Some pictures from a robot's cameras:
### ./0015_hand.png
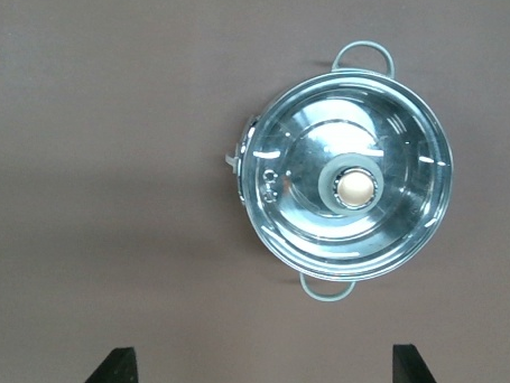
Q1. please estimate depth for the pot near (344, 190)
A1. About 437 millimetres

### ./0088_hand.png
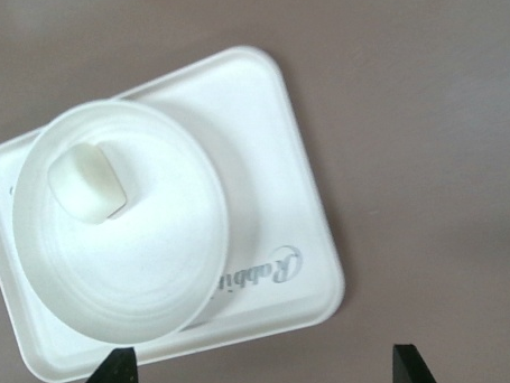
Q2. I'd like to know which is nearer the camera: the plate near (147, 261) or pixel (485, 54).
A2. Pixel (485, 54)

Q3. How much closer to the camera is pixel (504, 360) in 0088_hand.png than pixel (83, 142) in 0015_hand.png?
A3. 334 millimetres

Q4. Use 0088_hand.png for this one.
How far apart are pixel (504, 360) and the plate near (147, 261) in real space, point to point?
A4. About 287 millimetres

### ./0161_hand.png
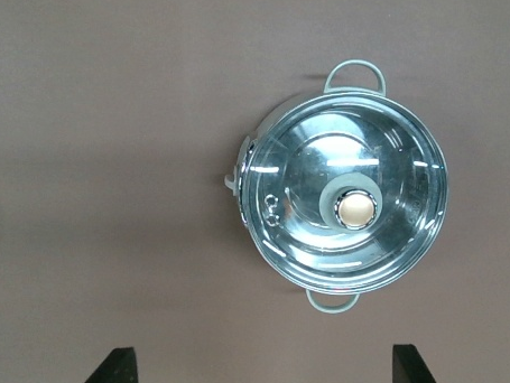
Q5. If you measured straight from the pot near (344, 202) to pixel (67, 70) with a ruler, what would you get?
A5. About 413 millimetres

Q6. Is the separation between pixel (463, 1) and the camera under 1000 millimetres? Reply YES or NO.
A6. YES

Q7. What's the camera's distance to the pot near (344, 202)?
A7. About 447 millimetres

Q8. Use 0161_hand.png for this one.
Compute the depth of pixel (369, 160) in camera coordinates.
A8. About 577 millimetres

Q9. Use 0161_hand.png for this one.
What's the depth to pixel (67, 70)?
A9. About 601 millimetres

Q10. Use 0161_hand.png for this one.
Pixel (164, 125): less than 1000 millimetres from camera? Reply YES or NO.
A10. YES

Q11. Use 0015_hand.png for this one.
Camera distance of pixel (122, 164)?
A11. About 631 millimetres

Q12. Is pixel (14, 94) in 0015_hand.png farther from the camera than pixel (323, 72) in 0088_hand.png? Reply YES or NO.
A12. YES

